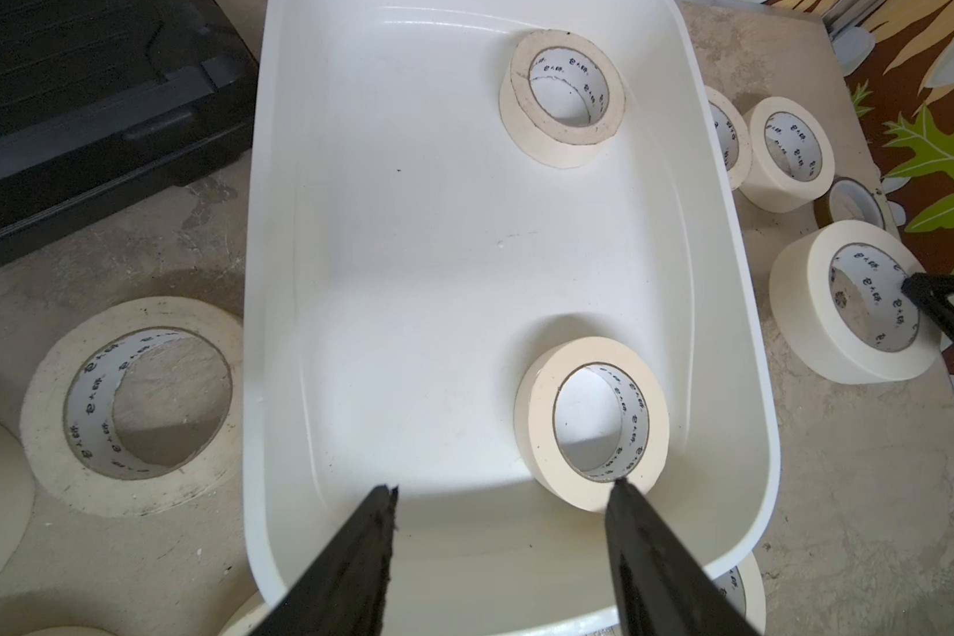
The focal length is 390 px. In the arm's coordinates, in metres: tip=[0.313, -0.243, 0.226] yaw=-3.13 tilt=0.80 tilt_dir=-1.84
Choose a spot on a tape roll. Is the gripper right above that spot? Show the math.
Tape roll: pixel (83, 466)
Going straight down, the gripper lands at: (432, 445)
Offset right in the image ≈ -0.189 m
Offset up in the image ≈ -0.005 m
Image right, in the arm's axes = (cos(yaw), sin(yaw)) = (cos(-3.13), sin(-3.13)) = (-1.000, -0.012)
Image up, in the arm's axes = (-sin(yaw), cos(yaw)) = (0.012, -1.000)
Move = offset right * image right + offset up * image up = -0.189 * (-1.000, -0.012) + (-0.005) * (0.012, -1.000) = (0.189, 0.007) m
Goal = tip + move = (0.313, -0.243) + (0.189, 0.007) = (0.502, -0.236) m
Distance to move = sqrt(0.189^2 + 0.007^2) = 0.189 m
Lined up (within 0.02 m)? 0.189 >= 0.02, so no
